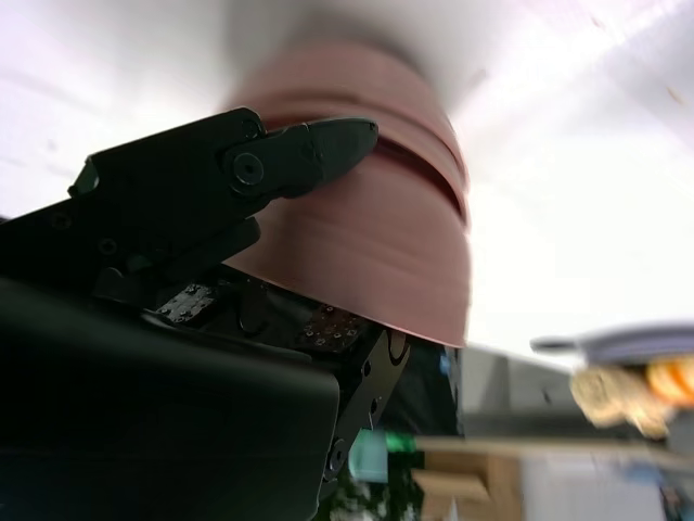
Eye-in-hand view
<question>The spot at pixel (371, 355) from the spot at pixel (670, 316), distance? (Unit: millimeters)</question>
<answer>457</answer>
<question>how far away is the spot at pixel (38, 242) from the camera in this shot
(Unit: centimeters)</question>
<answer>7.3</answer>
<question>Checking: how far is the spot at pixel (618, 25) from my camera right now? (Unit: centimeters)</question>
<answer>17.8</answer>
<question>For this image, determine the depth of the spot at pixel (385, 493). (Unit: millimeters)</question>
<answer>3125</answer>
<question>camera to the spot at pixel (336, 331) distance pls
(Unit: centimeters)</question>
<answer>13.8</answer>
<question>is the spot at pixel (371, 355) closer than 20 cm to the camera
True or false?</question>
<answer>true</answer>
